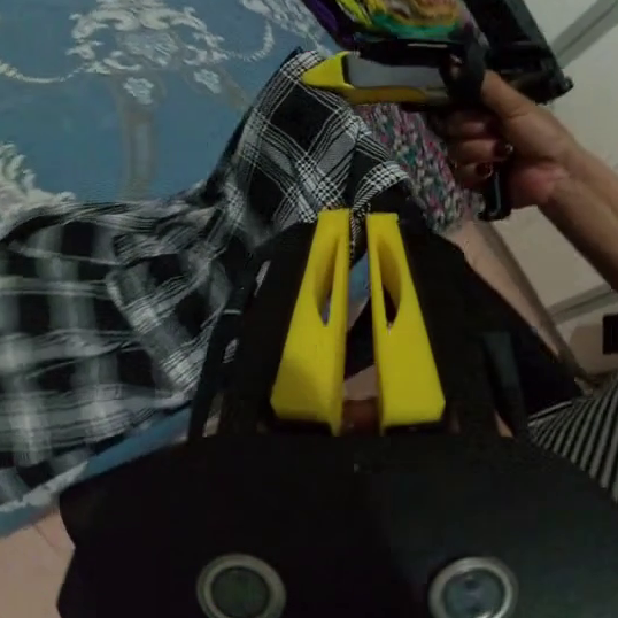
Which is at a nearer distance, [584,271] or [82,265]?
[82,265]

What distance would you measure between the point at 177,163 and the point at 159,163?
1.07 inches

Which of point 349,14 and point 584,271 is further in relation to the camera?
point 584,271

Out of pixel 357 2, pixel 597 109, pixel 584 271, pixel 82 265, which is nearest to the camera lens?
pixel 82 265

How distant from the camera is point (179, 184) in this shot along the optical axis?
411mm

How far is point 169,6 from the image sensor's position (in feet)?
1.53

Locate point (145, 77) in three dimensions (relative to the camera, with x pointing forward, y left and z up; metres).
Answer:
(0.418, 0.297, 0.364)

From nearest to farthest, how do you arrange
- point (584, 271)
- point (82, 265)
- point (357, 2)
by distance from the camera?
point (82, 265)
point (357, 2)
point (584, 271)

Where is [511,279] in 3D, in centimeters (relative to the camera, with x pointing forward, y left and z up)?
(182.1, -129.3, 13.4)

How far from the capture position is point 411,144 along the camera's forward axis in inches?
24.51

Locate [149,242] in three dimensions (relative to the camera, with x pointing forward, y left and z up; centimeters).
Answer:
(36.5, 19.4, 7.0)

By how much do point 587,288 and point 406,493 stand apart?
7.336 ft

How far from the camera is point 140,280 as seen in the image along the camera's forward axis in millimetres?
349

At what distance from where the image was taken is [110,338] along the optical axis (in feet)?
1.05

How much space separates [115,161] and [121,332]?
9.19 inches

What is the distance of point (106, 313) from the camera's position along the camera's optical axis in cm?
32.4

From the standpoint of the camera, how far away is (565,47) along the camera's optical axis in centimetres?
85.3

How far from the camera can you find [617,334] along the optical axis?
4.195 feet

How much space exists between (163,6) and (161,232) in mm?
563

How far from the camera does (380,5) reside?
0.55 metres

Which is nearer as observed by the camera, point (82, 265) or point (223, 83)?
point (82, 265)

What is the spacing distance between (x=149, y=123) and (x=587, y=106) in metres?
1.81

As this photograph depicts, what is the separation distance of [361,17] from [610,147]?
143.3cm
